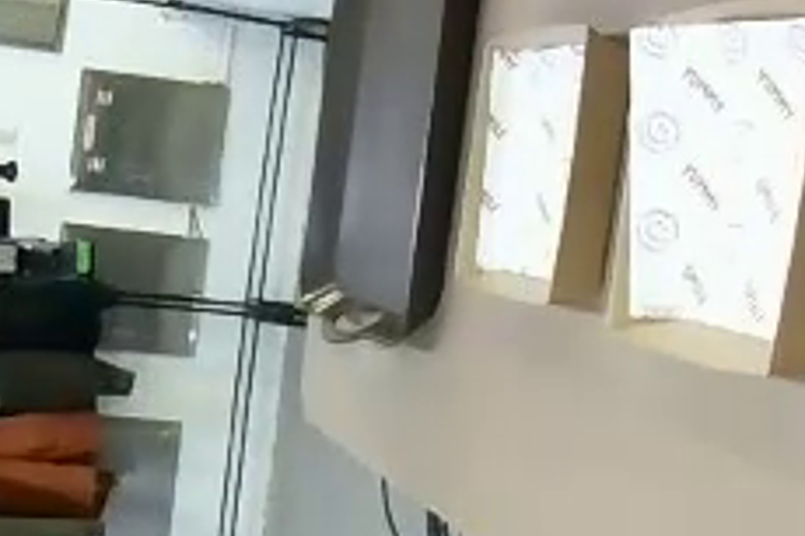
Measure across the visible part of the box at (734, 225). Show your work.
Physical span ≈ 15.5 cm
Edges: (721, 370), (755, 1)
Apparent span = √((755 - 721)² + (370 - 1)²) = 371 px
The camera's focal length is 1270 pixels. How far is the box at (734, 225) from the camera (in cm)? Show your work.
Depth = focal length · physical span / apparent span = 1270 · 15.5 / 371 = 53.1 cm
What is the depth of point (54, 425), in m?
4.003
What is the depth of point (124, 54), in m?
4.212
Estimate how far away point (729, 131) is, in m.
0.528
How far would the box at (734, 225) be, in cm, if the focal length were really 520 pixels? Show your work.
Depth = focal length · physical span / apparent span = 520 · 15.5 / 371 = 21.7 cm
